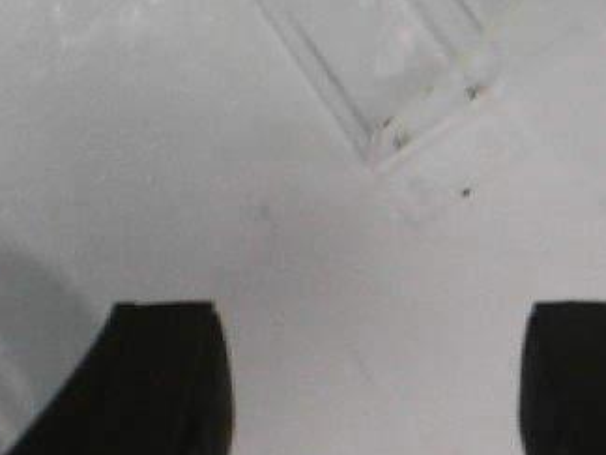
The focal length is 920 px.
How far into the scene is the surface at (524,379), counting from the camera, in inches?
4.4 in
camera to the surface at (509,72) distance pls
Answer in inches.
13.1 in
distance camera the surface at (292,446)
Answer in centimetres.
31.0 cm
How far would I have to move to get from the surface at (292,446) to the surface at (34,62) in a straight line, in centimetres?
16.2 cm
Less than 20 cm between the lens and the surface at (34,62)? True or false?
false
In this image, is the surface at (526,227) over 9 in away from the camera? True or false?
true
